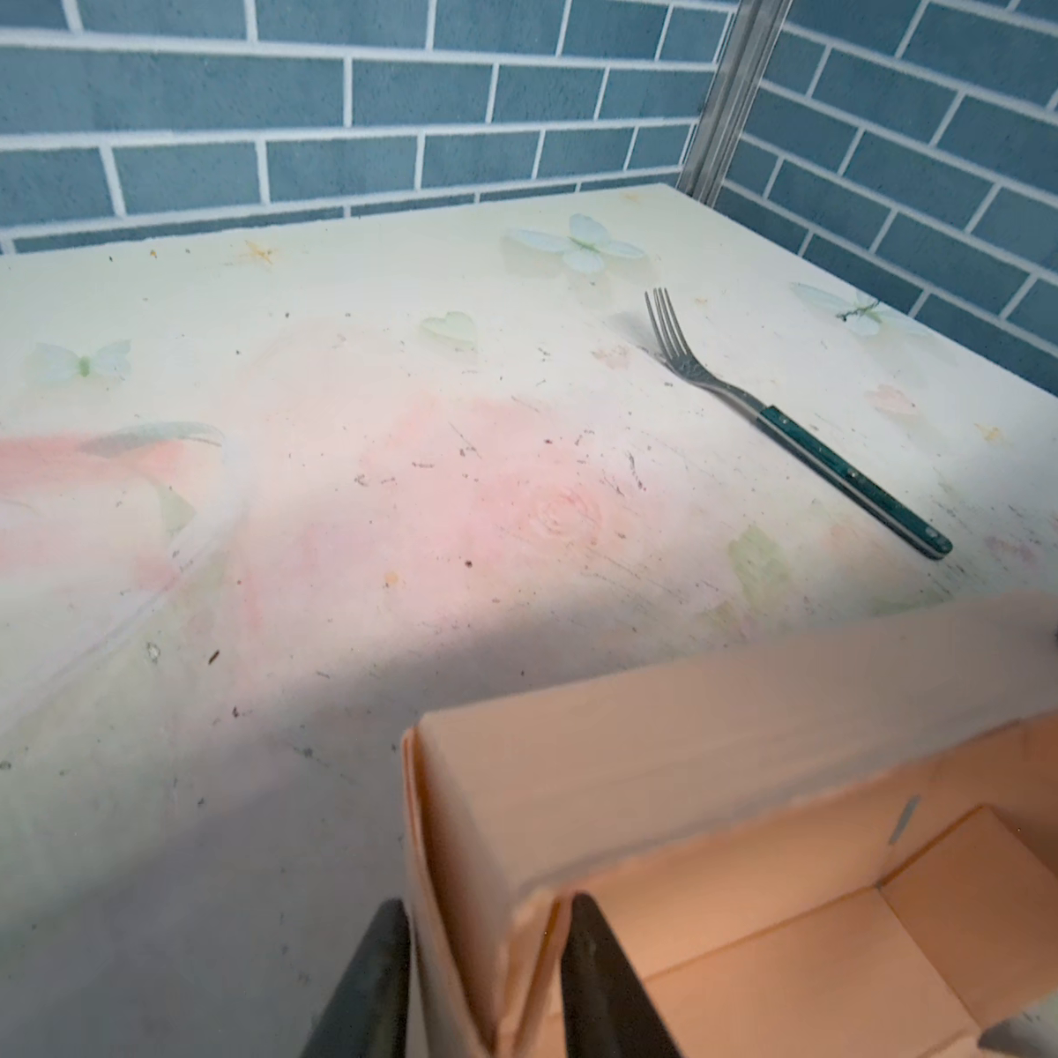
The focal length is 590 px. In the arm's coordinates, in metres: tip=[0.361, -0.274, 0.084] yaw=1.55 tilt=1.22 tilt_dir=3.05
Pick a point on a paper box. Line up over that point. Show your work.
Paper box: pixel (948, 861)
Where the gripper would land: (421, 1016)
Offset right in the picture ≈ 0.144 m
Offset up in the picture ≈ 0.031 m
Picture right, in the arm's axes = (cos(yaw), sin(yaw)) = (cos(1.55), sin(1.55)) = (0.021, 1.000)
Picture up, in the arm's axes = (-sin(yaw), cos(yaw)) = (-1.000, 0.021)
Move = offset right × picture right + offset up × picture up = 0.144 × (0.021, 1.000) + 0.031 × (-1.000, 0.021) = (-0.028, 0.145) m
Goal = tip + move = (0.361, -0.274) + (-0.028, 0.145) = (0.333, -0.129) m
Length of the move = √((-0.028)² + 0.145²) = 0.148 m
Lined up already (within 0.02 m)? 0.148 ≥ 0.02, so no
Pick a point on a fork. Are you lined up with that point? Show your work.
Fork: pixel (795, 438)
Where the gripper would land: (421, 1016)
Offset right in the picture ≈ 0.198 m
Offset up in the picture ≈ 0.255 m
Picture right, in the arm's axes = (cos(yaw), sin(yaw)) = (cos(1.55), sin(1.55)) = (0.021, 1.000)
Picture up, in the arm's axes = (-sin(yaw), cos(yaw)) = (-1.000, 0.021)
Move = offset right × picture right + offset up × picture up = 0.198 × (0.021, 1.000) + 0.255 × (-1.000, 0.021) = (-0.251, 0.203) m
Goal = tip + move = (0.361, -0.274) + (-0.251, 0.203) = (0.110, -0.071) m
Length of the move = √((-0.251)² + 0.203²) = 0.323 m
Lined up (within 0.02 m)? 0.323 ≥ 0.02, so no
